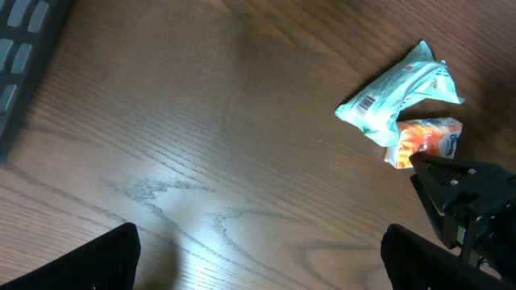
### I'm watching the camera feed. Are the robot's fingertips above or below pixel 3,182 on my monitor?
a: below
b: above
a: below

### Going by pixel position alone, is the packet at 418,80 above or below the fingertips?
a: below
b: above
b: above

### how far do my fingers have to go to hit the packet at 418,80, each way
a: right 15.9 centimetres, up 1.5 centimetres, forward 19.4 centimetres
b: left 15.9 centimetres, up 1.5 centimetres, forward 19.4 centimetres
a: right 15.9 centimetres, up 1.5 centimetres, forward 19.4 centimetres

